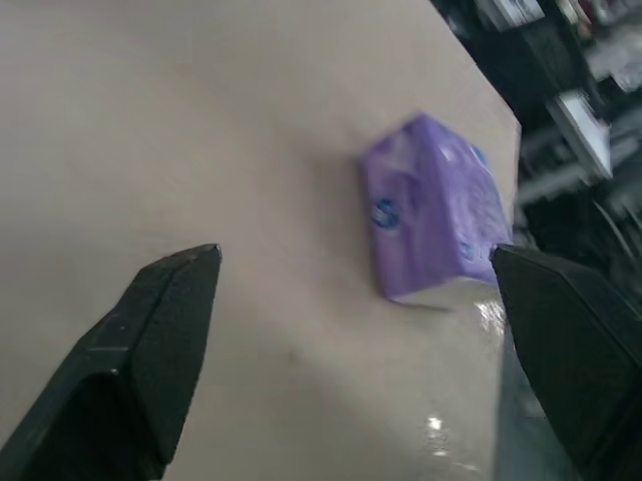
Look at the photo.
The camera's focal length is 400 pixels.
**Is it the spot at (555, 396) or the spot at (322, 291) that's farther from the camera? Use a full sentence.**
Checking the spot at (555, 396) against the spot at (322, 291), the farther from the camera turns out to be the spot at (322, 291).

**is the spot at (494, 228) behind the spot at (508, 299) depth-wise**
Yes

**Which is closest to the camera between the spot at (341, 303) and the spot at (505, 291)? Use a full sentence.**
Checking the spot at (341, 303) against the spot at (505, 291), the one with less depth is the spot at (505, 291).

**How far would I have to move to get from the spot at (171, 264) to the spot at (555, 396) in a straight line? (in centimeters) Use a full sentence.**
Taking depth into account, the spot at (171, 264) and the spot at (555, 396) are 7.8 centimeters apart.

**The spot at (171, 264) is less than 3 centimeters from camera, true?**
No

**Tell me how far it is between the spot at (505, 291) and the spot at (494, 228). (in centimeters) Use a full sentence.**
The actual distance between the spot at (505, 291) and the spot at (494, 228) is close to 15.3 centimeters.

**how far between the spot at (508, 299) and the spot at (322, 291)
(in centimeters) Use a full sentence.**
The actual distance between the spot at (508, 299) and the spot at (322, 291) is close to 10.8 centimeters.

